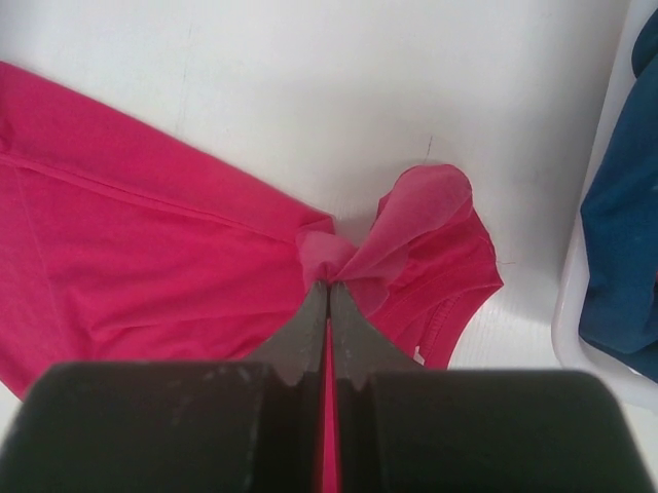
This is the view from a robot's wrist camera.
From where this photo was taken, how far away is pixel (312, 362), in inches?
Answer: 3.2 in.
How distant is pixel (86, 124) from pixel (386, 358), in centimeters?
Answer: 41.2 cm.
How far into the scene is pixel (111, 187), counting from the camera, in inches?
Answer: 14.9 in.
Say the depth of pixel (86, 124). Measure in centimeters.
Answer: 38.0 cm.
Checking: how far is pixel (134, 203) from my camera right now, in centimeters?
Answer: 37.7 cm.
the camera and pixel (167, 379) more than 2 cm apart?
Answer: Yes.
